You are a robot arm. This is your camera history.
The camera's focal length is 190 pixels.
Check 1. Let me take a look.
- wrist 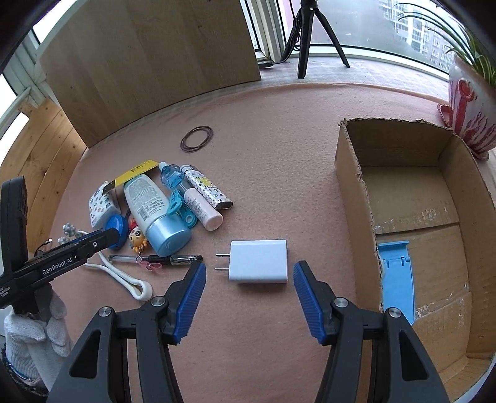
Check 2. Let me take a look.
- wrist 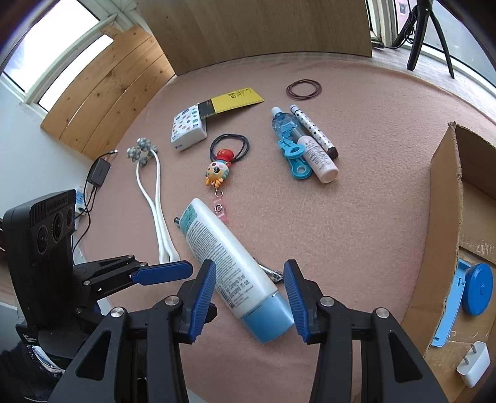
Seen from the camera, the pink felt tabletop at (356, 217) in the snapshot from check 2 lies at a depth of 15.0 centimeters.
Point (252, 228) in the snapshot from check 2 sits 18.5 centimeters from the camera.
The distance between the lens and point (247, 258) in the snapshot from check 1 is 14.9 centimeters.
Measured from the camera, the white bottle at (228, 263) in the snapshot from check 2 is 14.1 centimeters away.
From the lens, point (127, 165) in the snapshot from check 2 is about 34.4 centimeters away.
